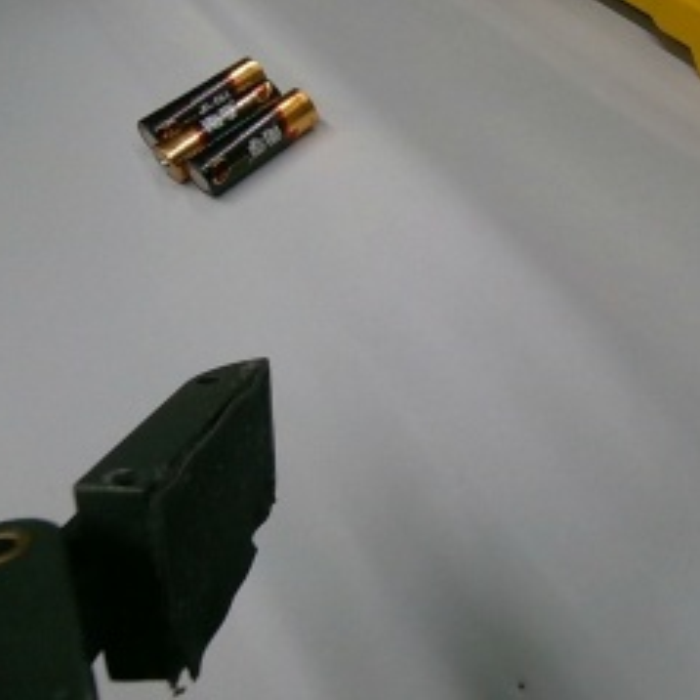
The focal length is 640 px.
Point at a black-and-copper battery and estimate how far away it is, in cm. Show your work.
Location: (238, 153)
Endpoints: (195, 184), (309, 102)
Apparent size = √((309 - 195)² + (184 - 102)²) = 140 px
Physical size ≈ 5.0 cm
Depth = focal length · physical size / apparent size = 640 · 5.0 / 140 = 22.9 cm
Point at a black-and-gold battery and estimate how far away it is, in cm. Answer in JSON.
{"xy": [232, 115], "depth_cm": 22.2}
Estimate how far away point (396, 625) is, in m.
0.14
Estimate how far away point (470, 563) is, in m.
0.15
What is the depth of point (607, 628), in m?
0.14
